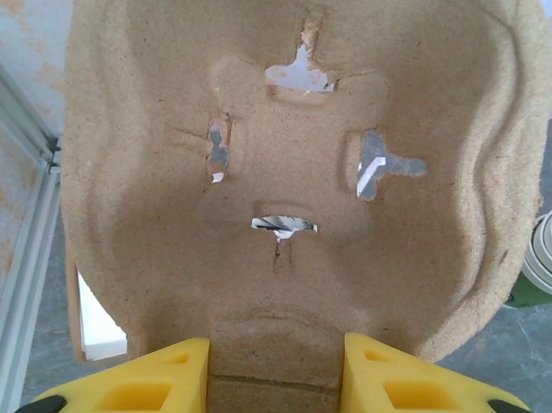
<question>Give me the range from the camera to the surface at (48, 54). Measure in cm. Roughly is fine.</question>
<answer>Depth: 49cm.</answer>
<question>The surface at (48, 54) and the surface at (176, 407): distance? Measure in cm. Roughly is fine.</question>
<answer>About 56cm.</answer>
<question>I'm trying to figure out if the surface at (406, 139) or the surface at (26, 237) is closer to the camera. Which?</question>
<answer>Looks like the surface at (406, 139).</answer>
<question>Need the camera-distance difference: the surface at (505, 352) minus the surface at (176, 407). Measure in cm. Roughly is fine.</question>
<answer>The surface at (505, 352) is farther by 41cm.</answer>
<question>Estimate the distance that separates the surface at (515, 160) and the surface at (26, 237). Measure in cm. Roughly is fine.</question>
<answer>Around 62cm, point to point.</answer>
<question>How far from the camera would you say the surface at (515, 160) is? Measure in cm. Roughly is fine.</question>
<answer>8cm, roughly.</answer>
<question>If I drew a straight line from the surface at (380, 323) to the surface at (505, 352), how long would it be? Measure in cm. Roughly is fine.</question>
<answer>Just about 47cm.</answer>
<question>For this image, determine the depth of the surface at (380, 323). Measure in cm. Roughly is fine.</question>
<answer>10cm from the camera.</answer>
